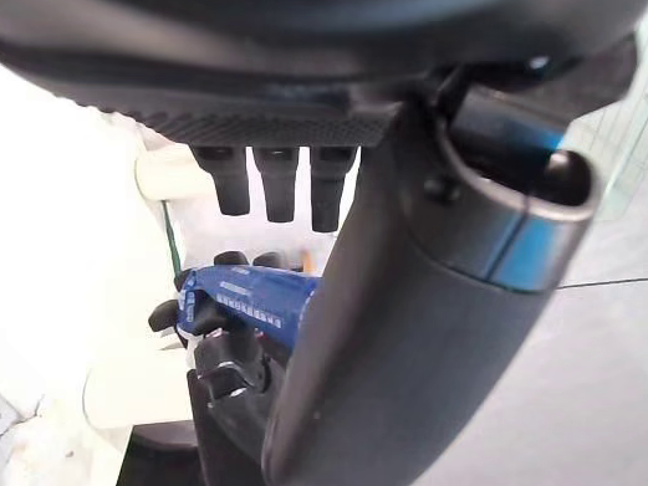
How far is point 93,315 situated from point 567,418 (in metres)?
1.01

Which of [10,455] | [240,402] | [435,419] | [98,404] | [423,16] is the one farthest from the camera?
[98,404]

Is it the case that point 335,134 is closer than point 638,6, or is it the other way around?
point 638,6

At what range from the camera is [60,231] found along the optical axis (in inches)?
19.43

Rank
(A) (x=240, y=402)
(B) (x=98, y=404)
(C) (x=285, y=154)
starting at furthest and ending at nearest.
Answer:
(B) (x=98, y=404) > (A) (x=240, y=402) > (C) (x=285, y=154)

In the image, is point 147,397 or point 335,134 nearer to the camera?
point 335,134

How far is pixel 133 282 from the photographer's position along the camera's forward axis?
22.84 inches

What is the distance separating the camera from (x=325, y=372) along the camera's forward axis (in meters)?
0.07

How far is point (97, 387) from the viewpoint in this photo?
403mm

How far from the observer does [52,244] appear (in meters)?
0.48

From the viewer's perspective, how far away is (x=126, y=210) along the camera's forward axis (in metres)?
0.58

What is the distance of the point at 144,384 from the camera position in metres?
0.41

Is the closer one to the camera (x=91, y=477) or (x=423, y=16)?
(x=423, y=16)

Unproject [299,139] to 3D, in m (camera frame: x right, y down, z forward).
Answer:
(-0.006, -0.024, 0.087)

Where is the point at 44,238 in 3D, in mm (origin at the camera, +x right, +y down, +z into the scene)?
(-356, -6, 475)

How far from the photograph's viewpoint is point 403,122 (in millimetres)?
57

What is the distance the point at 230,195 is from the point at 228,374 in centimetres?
8.7

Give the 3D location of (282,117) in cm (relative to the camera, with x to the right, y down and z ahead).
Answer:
(-0.7, -2.1, 6.4)

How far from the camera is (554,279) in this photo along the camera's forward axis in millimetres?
54

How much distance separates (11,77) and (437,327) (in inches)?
22.64

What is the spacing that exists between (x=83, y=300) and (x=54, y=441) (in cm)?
15.1
